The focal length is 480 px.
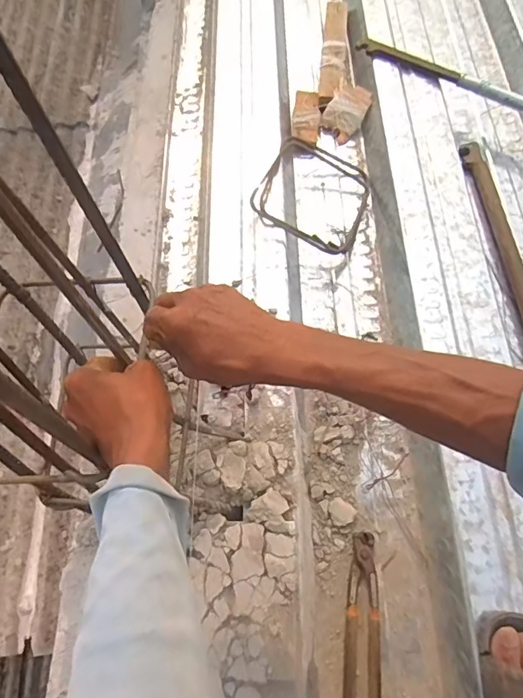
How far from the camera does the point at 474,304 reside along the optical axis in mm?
756

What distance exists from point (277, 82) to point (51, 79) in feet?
5.174

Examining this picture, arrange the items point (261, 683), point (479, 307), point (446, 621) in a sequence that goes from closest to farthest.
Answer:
point (261, 683) < point (446, 621) < point (479, 307)

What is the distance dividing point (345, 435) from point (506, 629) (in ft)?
0.961

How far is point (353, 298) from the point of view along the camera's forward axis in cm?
82.8

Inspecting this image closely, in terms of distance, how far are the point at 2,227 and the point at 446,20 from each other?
156.6cm

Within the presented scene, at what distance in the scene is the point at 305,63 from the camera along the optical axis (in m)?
1.139

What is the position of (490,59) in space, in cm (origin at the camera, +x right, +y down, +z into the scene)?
(55.1, -69.8, 115.8)

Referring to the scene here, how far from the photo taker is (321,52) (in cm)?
112.8

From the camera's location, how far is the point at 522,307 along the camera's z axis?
2.619 feet

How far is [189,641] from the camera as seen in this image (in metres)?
0.277

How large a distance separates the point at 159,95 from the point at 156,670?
1083mm

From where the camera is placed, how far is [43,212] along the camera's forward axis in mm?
1788

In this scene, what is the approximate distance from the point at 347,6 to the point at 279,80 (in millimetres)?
358

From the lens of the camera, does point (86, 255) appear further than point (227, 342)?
Yes

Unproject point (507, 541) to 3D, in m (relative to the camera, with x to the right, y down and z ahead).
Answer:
(0.309, 0.242, 0.603)

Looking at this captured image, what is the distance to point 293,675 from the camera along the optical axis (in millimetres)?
539

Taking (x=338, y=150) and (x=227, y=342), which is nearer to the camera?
(x=227, y=342)

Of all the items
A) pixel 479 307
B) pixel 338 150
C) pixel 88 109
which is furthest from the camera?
pixel 88 109

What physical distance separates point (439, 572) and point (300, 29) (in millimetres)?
1241

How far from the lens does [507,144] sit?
3.286ft

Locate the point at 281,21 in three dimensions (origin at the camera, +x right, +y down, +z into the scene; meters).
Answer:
(0.048, -0.810, 1.190)

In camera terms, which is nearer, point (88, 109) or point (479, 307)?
point (479, 307)
